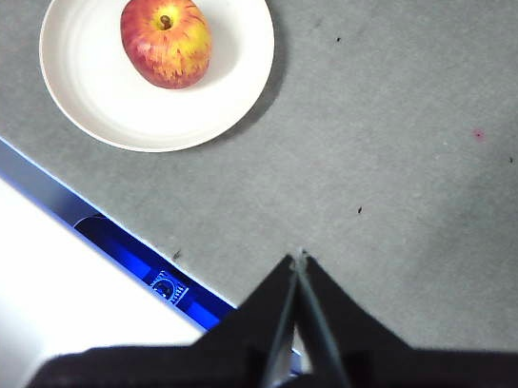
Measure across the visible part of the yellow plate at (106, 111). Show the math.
Real size ≈ 19.8 cm
Edges: (39, 53), (273, 53)
Apparent size = 273 - 39 = 234 px
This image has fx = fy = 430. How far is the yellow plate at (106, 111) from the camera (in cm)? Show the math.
Depth = focal length * real size / apparent size = 430 * 19.8 / 234 = 36.4 cm
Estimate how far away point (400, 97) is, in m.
0.401
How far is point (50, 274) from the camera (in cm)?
35.3
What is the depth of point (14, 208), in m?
0.363
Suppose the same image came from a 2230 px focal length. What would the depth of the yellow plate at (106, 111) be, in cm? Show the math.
Depth = focal length * real size / apparent size = 2230 * 19.8 / 234 = 188.7 cm
